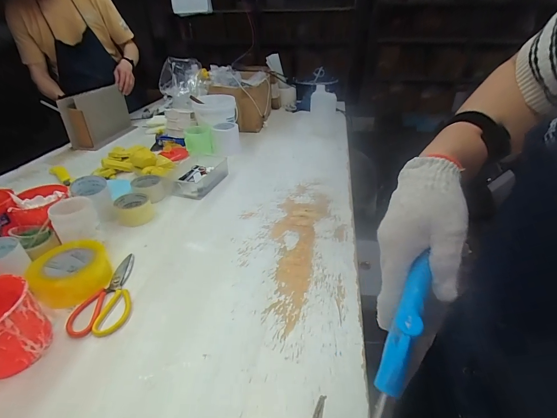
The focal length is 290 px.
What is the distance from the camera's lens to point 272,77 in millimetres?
1628

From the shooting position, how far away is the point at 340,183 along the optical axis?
121.4cm

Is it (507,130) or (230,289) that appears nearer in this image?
(507,130)

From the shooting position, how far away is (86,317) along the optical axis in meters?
0.534

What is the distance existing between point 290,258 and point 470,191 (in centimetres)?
40.2

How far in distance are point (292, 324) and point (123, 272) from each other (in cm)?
37.4

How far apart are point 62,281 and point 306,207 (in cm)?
57.8

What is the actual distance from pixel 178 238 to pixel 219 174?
1.062ft

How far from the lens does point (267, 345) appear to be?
48.8cm

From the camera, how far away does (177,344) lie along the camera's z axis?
489mm

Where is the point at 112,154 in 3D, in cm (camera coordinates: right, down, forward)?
(-58.9, -19.3, 104.4)

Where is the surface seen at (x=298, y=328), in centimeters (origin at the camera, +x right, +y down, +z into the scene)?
(3.5, 20.7, 51.3)

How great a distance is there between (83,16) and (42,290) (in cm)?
139.2

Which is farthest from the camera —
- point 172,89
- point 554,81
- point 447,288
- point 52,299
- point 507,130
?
point 172,89

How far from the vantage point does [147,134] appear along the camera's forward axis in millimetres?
1396

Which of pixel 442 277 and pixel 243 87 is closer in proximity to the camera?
pixel 442 277

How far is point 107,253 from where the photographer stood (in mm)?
650

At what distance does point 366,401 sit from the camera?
1.365ft

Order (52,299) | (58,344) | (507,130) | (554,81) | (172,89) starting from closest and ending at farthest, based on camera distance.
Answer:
1. (554,81)
2. (507,130)
3. (58,344)
4. (52,299)
5. (172,89)

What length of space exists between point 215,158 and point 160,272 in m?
0.499

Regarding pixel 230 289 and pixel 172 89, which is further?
pixel 172 89

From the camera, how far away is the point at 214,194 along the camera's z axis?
0.915 m

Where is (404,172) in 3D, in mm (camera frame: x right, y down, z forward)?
(130, -37, 304)
